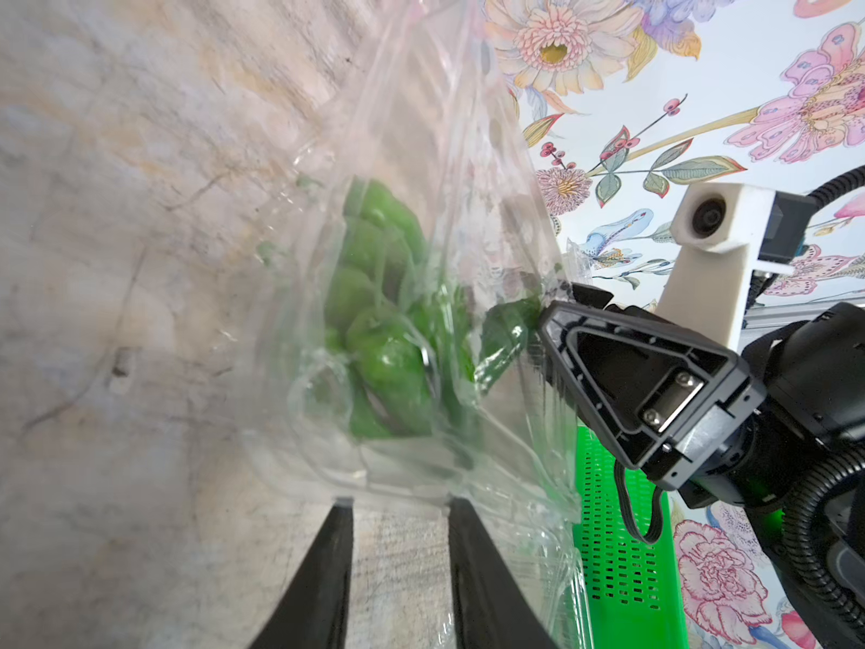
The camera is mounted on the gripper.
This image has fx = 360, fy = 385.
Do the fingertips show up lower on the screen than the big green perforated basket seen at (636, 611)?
No.

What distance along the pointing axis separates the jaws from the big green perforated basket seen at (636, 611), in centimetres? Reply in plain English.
Ignoring sideways offset, the big green perforated basket seen at (636, 611) is ahead of the fingertips along the approach axis by 11.6 centimetres.

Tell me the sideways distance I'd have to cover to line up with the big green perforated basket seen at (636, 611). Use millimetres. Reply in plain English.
To line the gripper up with the big green perforated basket seen at (636, 611), it needs to move 210 millimetres right.

